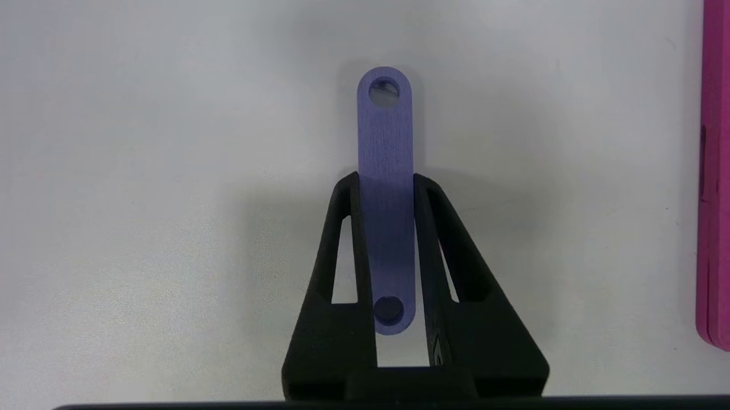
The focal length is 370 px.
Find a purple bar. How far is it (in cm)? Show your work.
Location: (386, 114)
Endpoints: (384, 66), (388, 334)
Apparent span = sqrt((388 - 384)**2 + (334 - 66)**2) = 268 px
Real span ~ 8.4 cm
Distance = focal length * real span / apparent span = 370 * 8.4 / 268 = 11.6 cm
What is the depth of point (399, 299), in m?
0.12
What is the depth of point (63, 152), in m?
0.13
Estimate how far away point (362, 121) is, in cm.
11.3
